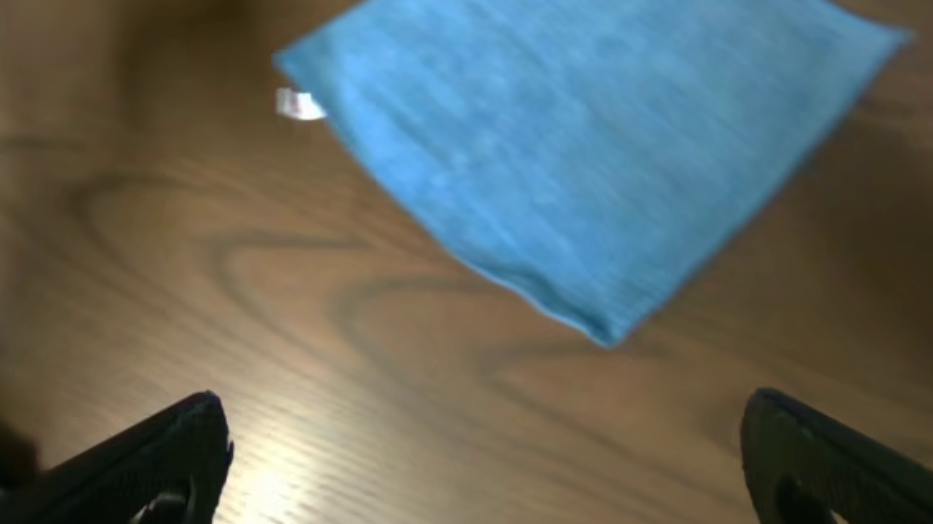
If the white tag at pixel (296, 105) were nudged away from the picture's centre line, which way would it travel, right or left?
Left.
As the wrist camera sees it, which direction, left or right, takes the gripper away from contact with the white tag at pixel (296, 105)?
Right.
